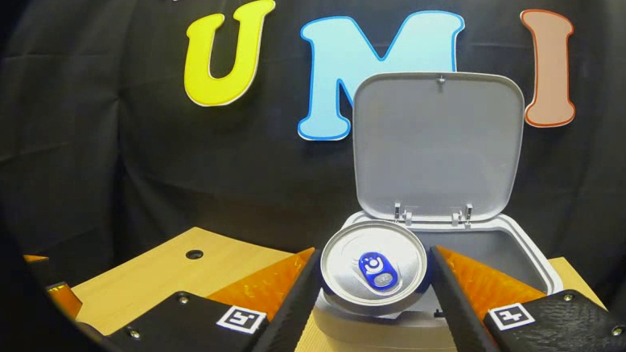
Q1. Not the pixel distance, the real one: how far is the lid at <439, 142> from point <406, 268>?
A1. Roughly 18.0 cm.

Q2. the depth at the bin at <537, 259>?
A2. Roughly 15.5 cm.

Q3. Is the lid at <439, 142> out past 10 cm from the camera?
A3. Yes.

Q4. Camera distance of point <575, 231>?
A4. Roughly 39.2 cm.

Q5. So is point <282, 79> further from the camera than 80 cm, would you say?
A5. No.

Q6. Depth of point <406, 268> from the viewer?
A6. Roughly 12.5 cm.

